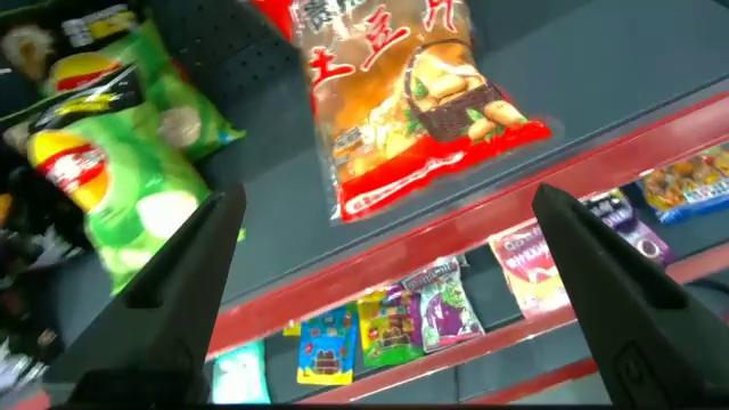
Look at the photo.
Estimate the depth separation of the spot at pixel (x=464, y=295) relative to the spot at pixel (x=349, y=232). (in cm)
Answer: Just about 32.0cm.
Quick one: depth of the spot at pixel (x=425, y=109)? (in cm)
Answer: 28.3cm, roughly.
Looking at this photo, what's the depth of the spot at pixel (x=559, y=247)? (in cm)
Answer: That's 11.3cm.
